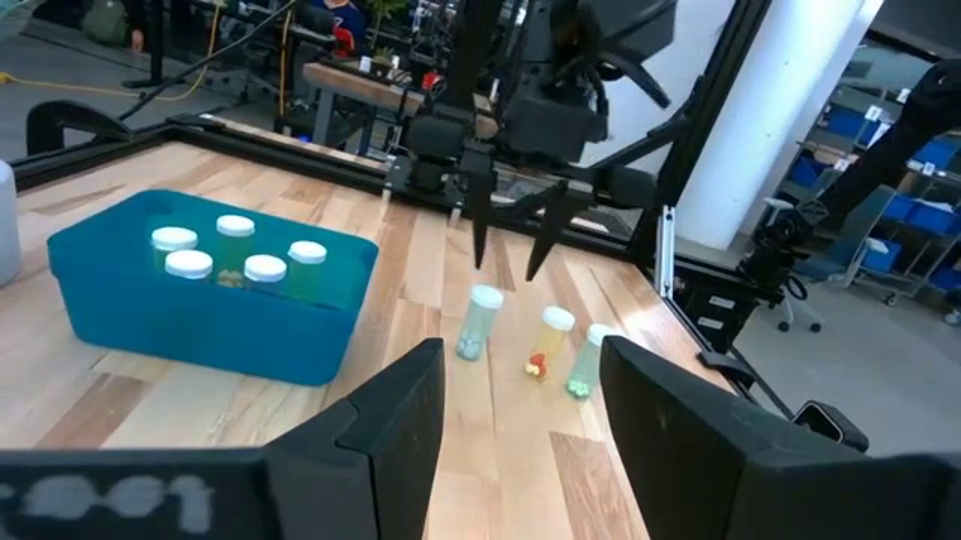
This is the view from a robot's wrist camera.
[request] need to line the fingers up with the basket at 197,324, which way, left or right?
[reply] left
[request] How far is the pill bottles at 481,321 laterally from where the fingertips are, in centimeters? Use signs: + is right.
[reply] -1.4
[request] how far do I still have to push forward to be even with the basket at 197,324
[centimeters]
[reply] 17.9
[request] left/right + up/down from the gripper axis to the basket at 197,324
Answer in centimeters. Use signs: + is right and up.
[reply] (-19.2, -7.9)
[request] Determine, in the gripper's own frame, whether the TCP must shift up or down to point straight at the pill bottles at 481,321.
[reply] down
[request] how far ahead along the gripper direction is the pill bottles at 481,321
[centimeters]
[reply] 27.3
